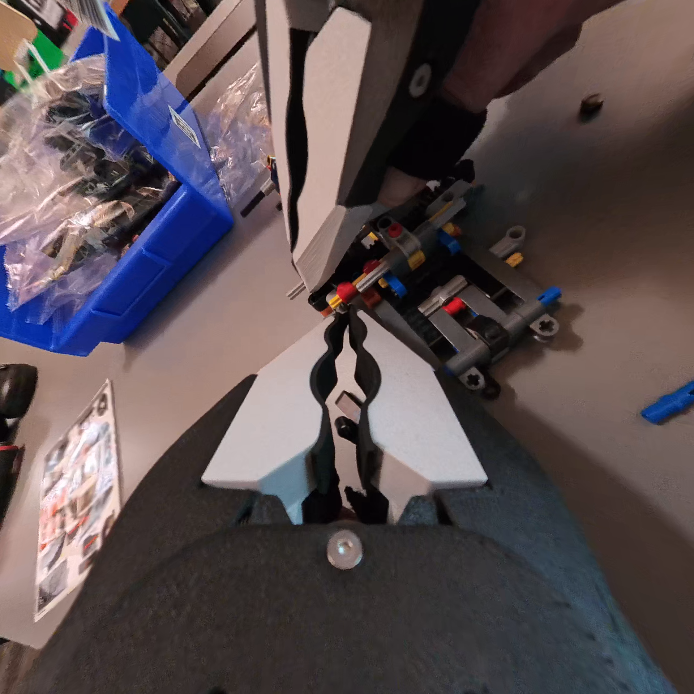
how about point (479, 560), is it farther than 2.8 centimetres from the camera Yes
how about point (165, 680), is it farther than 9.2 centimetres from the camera No
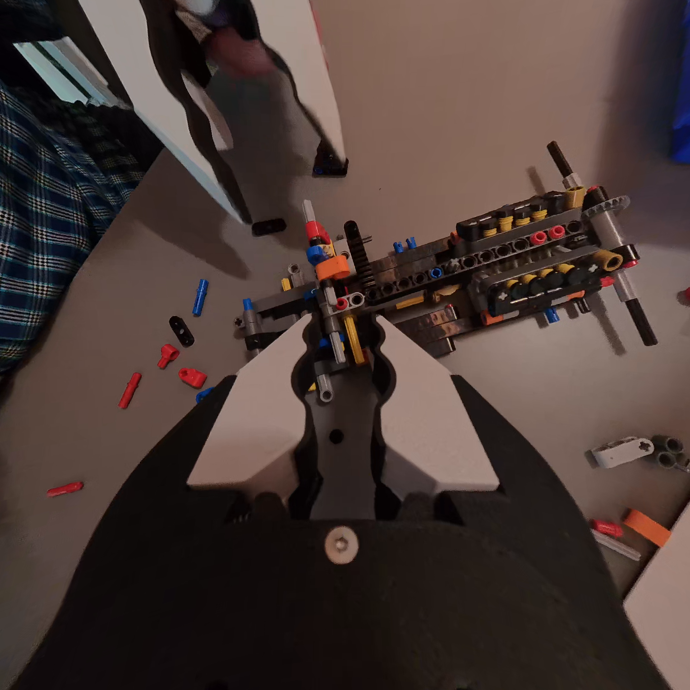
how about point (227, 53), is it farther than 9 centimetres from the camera Yes
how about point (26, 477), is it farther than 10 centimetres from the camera Yes
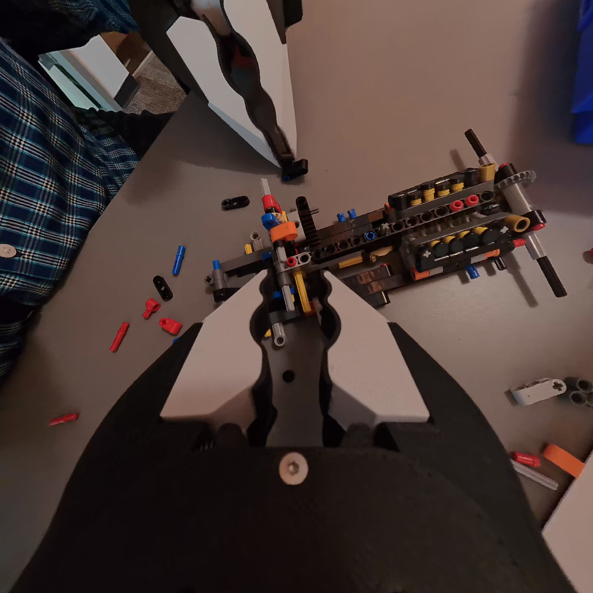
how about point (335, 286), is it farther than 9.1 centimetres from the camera Yes
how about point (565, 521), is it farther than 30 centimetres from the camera No
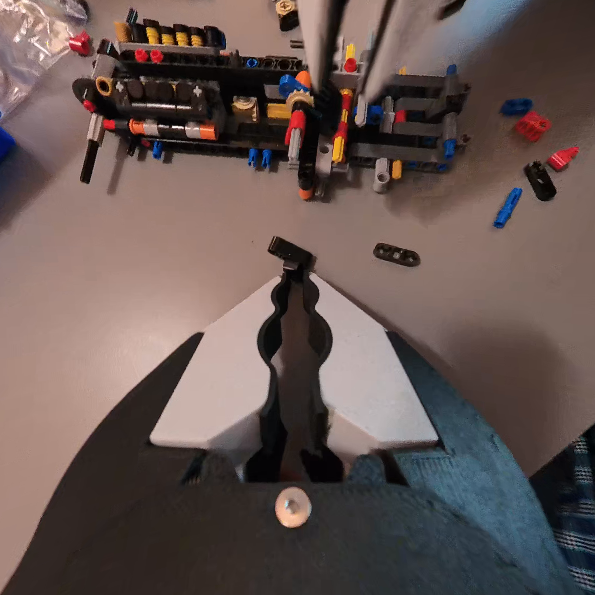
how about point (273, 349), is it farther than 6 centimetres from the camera Yes
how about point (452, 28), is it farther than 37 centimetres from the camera No
